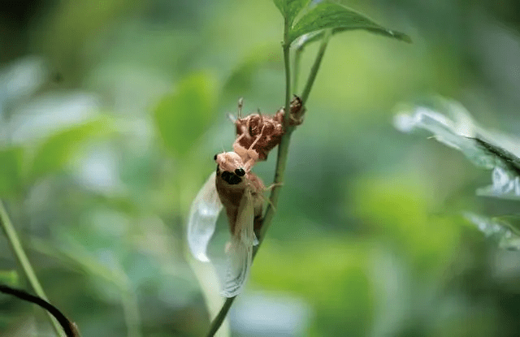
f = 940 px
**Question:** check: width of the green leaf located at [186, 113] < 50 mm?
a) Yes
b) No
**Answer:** a) Yes

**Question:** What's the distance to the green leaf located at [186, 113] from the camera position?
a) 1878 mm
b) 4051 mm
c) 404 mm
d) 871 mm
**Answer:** c) 404 mm

